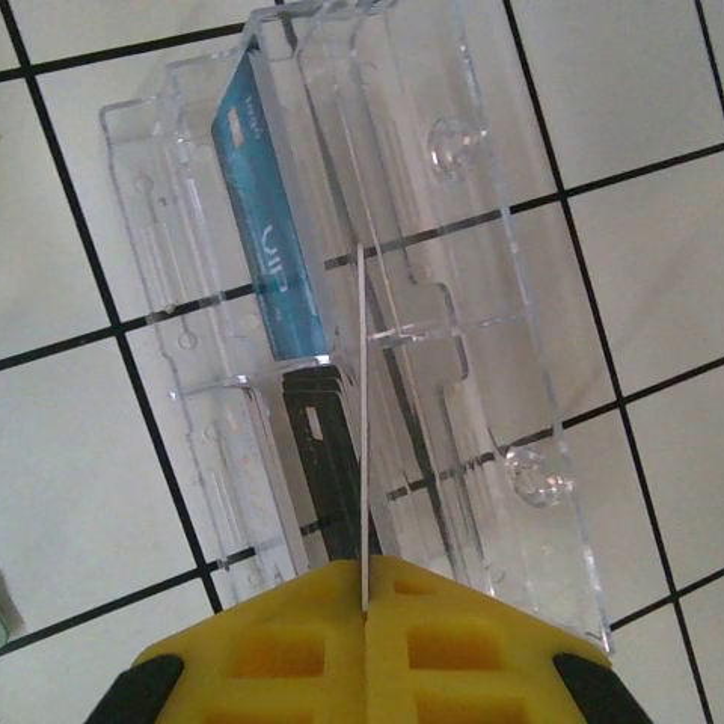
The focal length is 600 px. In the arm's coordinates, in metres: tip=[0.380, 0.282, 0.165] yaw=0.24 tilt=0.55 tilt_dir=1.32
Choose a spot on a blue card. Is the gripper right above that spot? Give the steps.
Blue card: at (269, 227)
Going straight down, the gripper lands at: (252, 463)
Error right in the image ~ 0.000 m
Error up in the image ~ 0.080 m
Image right, in the arm's axes = (cos(yaw), sin(yaw)) = (cos(0.24), sin(0.24)) = (0.971, 0.238)
Image up, in the arm's axes = (-sin(yaw), cos(yaw)) = (-0.238, 0.971)
Move = error right * image right + error up * image up = 0.000 * (0.971, 0.238) + 0.080 * (-0.238, 0.971) = (-0.019, 0.078) m
Goal = tip + move = (0.380, 0.282) + (-0.019, 0.078) = (0.361, 0.360) m
Distance to move = sqrt((-0.019)**2 + 0.078**2) = 0.080 m
Lined up (within 0.02 m)? 0.080 >= 0.02, so no
